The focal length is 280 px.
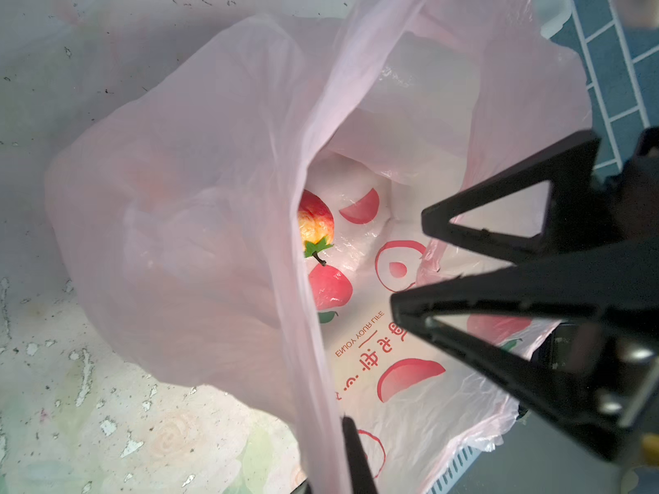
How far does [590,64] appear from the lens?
458 mm

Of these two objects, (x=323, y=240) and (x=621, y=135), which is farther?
(x=621, y=135)

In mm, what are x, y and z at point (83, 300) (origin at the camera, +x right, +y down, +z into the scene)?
(-191, 40, 222)

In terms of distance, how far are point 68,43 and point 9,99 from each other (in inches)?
2.46

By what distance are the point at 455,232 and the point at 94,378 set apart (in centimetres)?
29.1

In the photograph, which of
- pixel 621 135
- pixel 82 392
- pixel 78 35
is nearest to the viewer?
pixel 82 392

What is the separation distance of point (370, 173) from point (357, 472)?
303 mm

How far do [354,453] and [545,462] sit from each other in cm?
57.3

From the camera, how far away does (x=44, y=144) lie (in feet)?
0.765

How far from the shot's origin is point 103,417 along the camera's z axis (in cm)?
22.5

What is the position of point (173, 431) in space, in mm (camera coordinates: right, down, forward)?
(-137, 152, 242)

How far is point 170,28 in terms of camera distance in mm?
282

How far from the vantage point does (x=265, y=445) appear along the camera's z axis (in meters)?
0.269

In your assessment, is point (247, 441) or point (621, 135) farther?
point (621, 135)

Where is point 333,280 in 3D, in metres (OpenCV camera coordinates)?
(0.005, 0.036, 0.309)

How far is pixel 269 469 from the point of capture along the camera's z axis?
0.878ft

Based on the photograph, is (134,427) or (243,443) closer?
(134,427)

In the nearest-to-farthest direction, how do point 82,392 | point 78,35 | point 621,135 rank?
1. point 82,392
2. point 78,35
3. point 621,135

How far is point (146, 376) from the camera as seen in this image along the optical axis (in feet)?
0.786

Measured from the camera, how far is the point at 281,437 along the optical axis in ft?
0.905

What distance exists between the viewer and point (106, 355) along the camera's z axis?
0.231 metres

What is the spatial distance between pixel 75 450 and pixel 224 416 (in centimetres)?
10.9
